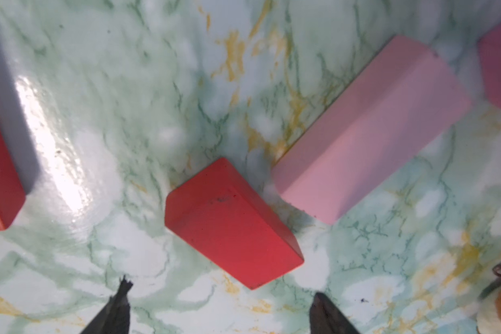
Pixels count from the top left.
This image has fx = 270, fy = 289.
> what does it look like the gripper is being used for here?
it looks like it's moving in to pick up or sort the colored pieces on the table.
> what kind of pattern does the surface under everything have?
it has a marble pattern with green and white veining and some yellow-gold patches.
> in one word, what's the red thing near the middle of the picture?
block
> Looking at the wrist feed, should the fingers be moved up or down to point at the pale pink block at (367, 128)? Answer in JSON.
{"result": "up"}
